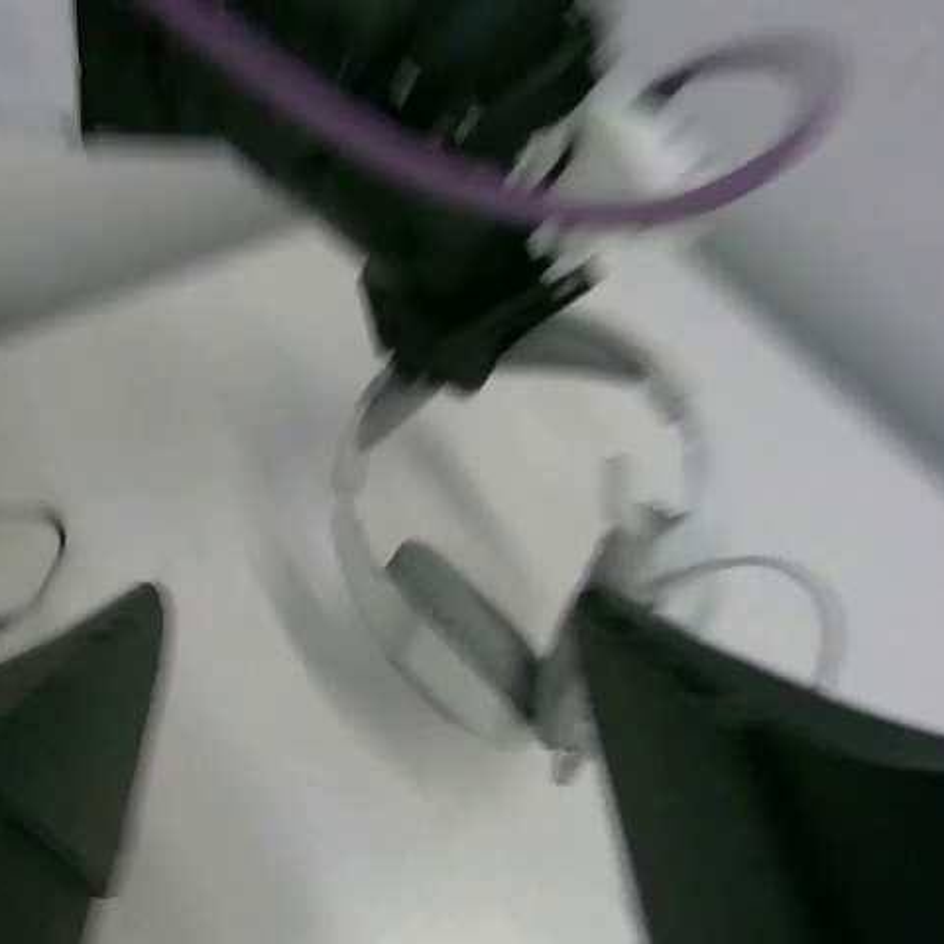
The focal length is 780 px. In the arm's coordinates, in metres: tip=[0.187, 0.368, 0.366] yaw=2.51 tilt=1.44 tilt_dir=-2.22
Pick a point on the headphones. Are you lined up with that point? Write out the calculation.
Headphones: pixel (469, 659)
Going straight down, the gripper lands at: (336, 873)
Offset right in the image ≈ 0.056 m
Offset up in the image ≈ 0.064 m
Image right, in the arm's axes = (cos(yaw), sin(yaw)) = (cos(2.51), sin(2.51)) = (-0.807, 0.590)
Image up, in the arm's axes = (-sin(yaw), cos(yaw)) = (-0.590, -0.807)
Move = offset right * image right + offset up * image up = 0.056 * (-0.807, 0.590) + 0.064 * (-0.590, -0.807) = (-0.083, -0.019) m
Target = tip + move = (0.187, 0.368) + (-0.083, -0.019) = (0.104, 0.349) m
Distance to move = sqrt((-0.083)^2 + (-0.019)^2) = 0.085 m
Lined up (within 0.02 m)? 0.085 >= 0.02, so no
